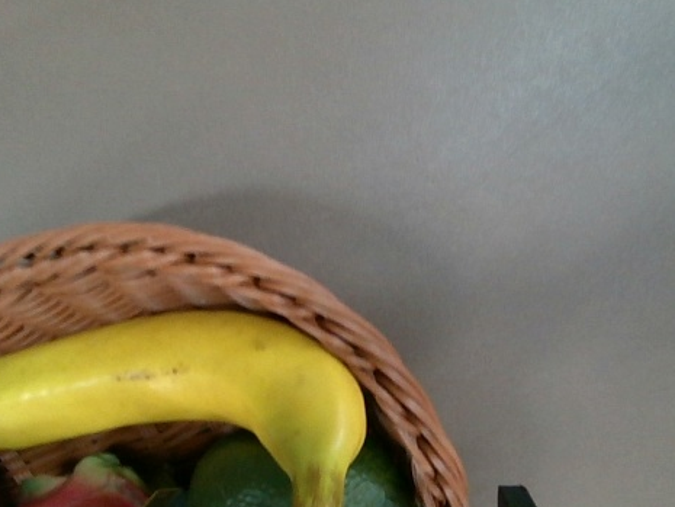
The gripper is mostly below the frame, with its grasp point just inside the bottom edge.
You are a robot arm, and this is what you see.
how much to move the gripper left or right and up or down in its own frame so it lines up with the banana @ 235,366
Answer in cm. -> Left 3.5 centimeters, then up 3.5 centimeters
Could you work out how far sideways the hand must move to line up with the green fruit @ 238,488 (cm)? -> Left 3.6 centimeters
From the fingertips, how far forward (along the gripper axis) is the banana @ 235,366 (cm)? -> About 2.0 centimeters
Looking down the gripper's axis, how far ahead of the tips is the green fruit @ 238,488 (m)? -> About 0.024 meters
